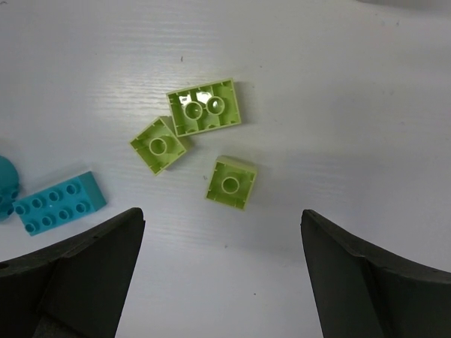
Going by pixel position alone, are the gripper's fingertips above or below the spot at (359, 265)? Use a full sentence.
The gripper's fingertips appear above the spot at (359, 265) in the shot.
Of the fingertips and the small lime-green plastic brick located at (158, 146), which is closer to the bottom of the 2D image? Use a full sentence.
The fingertips are nearer the bottom of the 2D image than the small lime-green plastic brick located at (158, 146).
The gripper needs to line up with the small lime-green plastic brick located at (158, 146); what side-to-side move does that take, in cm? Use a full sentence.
The left/right gap between the gripper fingers and the small lime-green plastic brick located at (158, 146) measures 5.0 cm to the left.
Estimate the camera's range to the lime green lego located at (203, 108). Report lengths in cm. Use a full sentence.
The lime green lego located at (203, 108) lies at roughly 20.7 cm from the camera.
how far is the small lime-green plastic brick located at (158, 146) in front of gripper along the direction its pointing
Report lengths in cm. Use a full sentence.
In the pointing direction, the distance still to close between the jaws and the small lime-green plastic brick located at (158, 146) is 7.7 cm.
